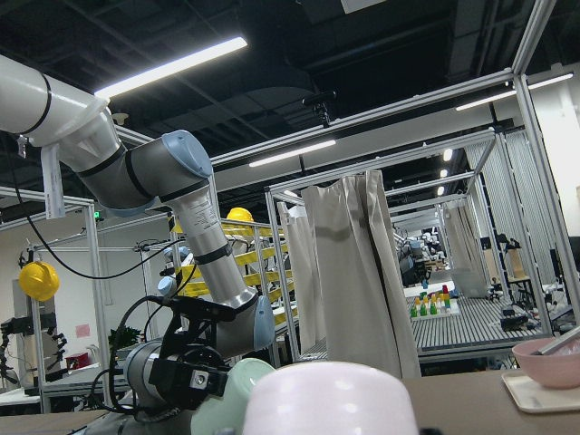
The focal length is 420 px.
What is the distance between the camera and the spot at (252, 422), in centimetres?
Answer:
13.6 centimetres
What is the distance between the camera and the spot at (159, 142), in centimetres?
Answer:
88.8 centimetres
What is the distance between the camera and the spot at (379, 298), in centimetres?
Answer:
198.1 centimetres
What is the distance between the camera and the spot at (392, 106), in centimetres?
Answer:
145.9 centimetres
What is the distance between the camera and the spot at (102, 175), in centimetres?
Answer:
86.6 centimetres
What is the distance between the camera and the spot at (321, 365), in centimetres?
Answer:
13.8 centimetres
